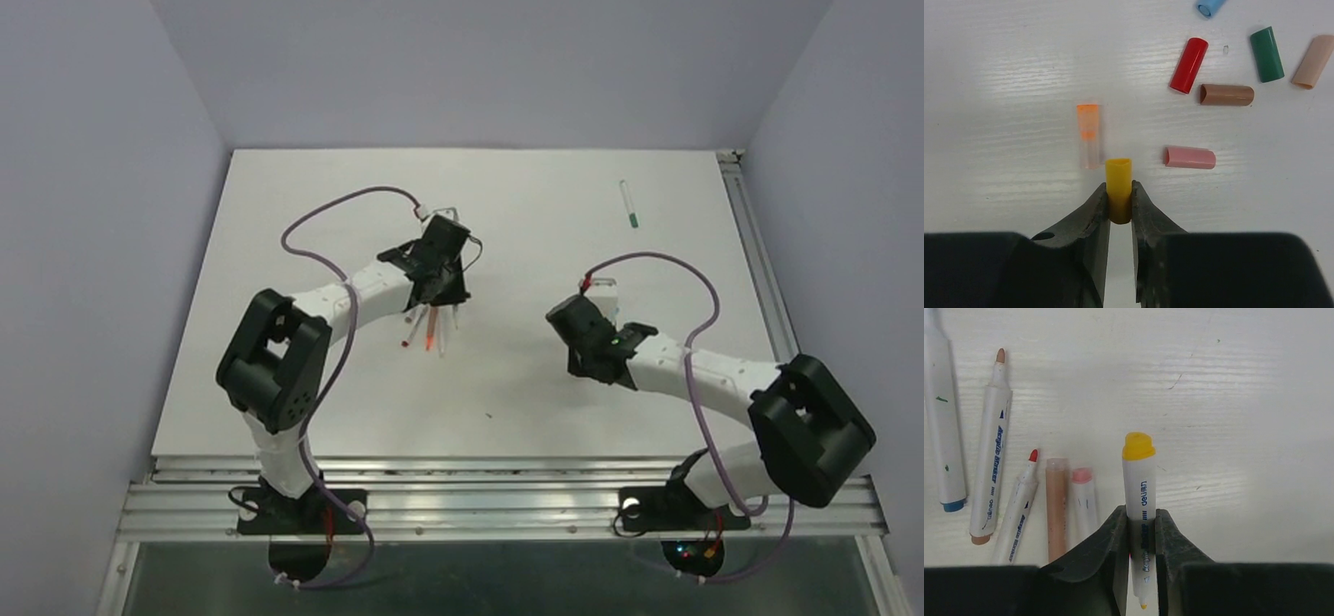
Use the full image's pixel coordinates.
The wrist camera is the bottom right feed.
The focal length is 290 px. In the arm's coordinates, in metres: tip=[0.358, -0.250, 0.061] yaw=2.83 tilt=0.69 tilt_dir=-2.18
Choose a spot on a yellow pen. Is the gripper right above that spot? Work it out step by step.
Yellow pen: at (1140, 488)
Going straight down, the gripper lands at: (1143, 512)
Error right in the picture ≈ -0.006 m
Error up in the picture ≈ 0.020 m
Picture right, in the arm's axes = (cos(yaw), sin(yaw)) = (cos(2.83), sin(2.83)) = (-0.952, 0.307)
Picture up, in the arm's axes = (-sin(yaw), cos(yaw)) = (-0.307, -0.952)
Move = error right × picture right + error up × picture up = -0.006 × (-0.952, 0.307) + 0.020 × (-0.307, -0.952) = (0.000, -0.021) m
New position = tip + move = (0.358, -0.250) + (0.000, -0.021) = (0.358, -0.271) m
Distance to move = √(0.000² + (-0.021)²) = 0.021 m
Lined up (within 0.02 m)? 0.021 ≥ 0.02, so no
